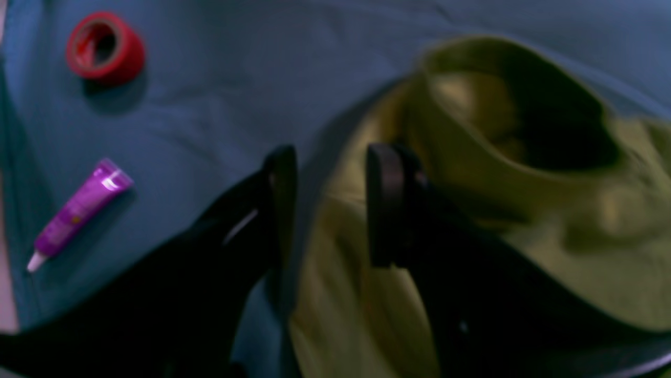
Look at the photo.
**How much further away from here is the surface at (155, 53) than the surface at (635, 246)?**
~33 millimetres

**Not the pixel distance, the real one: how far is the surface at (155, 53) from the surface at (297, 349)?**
~224 millimetres

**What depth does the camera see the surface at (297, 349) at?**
~174 millimetres

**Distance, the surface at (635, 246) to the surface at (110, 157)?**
~343 millimetres

